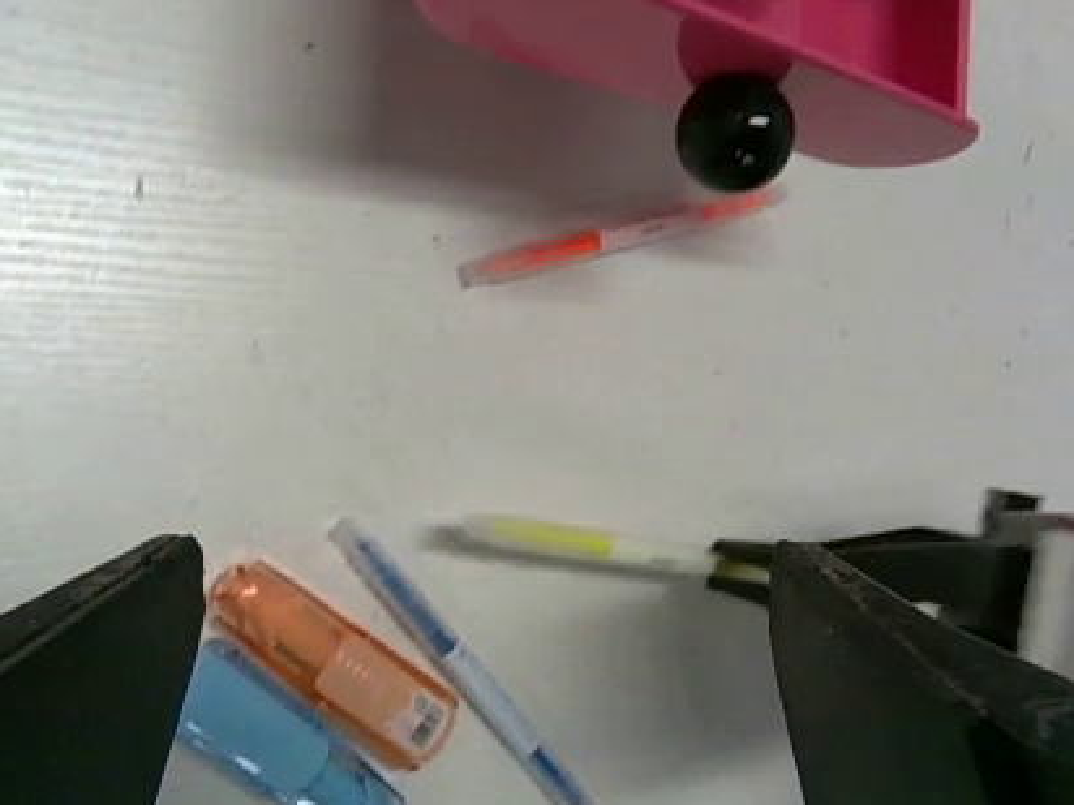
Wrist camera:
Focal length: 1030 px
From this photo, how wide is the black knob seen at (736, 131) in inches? 1.2
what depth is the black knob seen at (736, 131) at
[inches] 10.1
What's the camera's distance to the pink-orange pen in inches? 13.4
